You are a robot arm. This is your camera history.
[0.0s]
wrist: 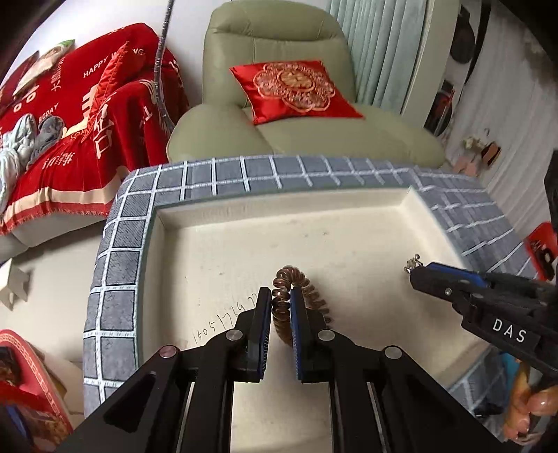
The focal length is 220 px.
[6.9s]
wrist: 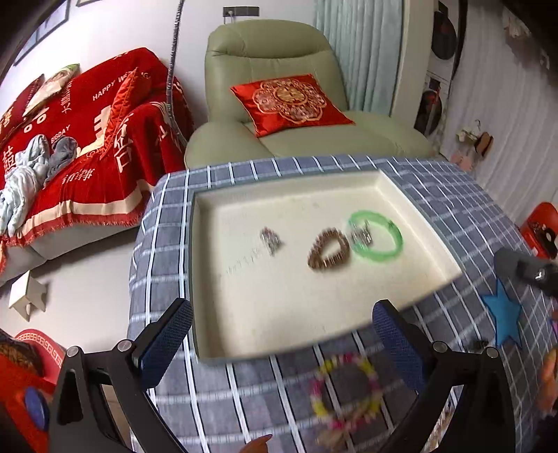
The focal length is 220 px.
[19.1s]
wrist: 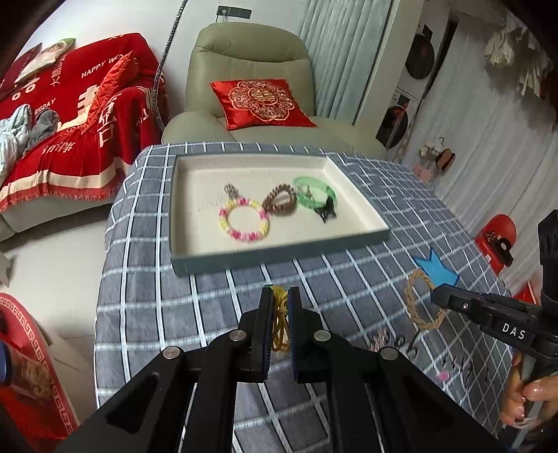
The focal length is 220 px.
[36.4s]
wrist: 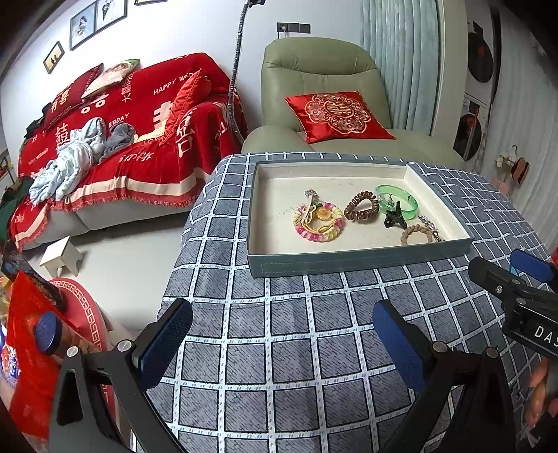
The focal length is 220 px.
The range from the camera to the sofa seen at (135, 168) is 76 centimeters.
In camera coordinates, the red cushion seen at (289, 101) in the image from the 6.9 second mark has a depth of 74 centimeters.
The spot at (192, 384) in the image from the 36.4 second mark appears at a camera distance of 14 centimeters.
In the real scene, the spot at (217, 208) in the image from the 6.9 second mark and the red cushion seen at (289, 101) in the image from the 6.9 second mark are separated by 69 centimeters, point to point.
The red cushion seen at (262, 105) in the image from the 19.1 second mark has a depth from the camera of 80 centimeters.
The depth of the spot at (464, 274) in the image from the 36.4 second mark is 20 centimeters.
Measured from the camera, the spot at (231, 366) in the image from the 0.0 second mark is 6 centimeters away.
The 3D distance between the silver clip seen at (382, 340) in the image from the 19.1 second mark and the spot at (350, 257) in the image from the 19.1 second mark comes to 12 centimeters.
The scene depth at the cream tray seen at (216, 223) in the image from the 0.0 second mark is 20 centimeters.
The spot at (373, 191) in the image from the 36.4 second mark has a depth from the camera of 33 centimeters.
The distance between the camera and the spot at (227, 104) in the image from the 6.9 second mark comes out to 85 centimeters.
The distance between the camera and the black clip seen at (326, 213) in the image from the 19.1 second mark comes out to 30 centimeters.
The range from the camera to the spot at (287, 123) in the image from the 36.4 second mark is 100 centimeters.
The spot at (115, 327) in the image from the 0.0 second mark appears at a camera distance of 13 centimeters.
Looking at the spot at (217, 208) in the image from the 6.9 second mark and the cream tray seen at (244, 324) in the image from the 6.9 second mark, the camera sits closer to the cream tray seen at (244, 324) in the image from the 6.9 second mark.
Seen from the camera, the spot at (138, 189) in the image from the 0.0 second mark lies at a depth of 22 centimeters.
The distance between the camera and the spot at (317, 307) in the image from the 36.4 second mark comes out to 19 centimeters.
